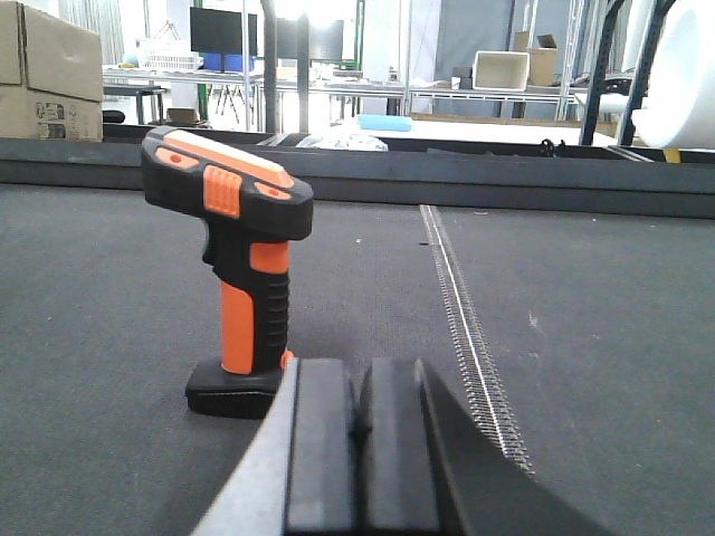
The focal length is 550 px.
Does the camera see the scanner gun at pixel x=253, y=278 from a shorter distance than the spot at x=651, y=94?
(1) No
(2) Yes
(2)

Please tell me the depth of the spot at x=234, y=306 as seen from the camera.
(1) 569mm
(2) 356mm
(2)

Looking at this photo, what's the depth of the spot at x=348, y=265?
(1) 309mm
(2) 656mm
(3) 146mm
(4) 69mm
(2)

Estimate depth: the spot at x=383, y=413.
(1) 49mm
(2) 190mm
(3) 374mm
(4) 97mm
(4)

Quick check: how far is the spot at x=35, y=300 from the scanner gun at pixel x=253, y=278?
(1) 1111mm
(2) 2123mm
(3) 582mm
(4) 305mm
(4)

